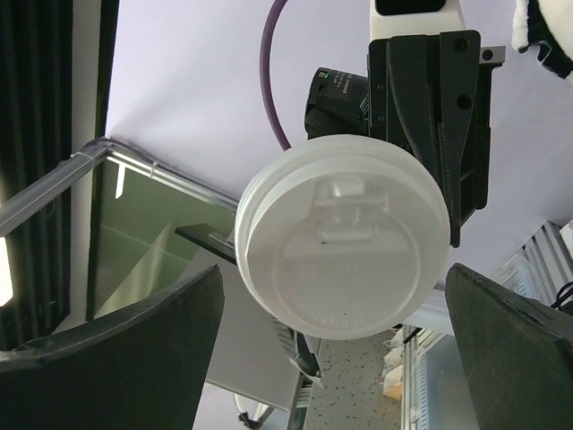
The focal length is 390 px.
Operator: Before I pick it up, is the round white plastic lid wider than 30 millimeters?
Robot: yes
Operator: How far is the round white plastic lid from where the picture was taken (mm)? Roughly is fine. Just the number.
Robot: 136
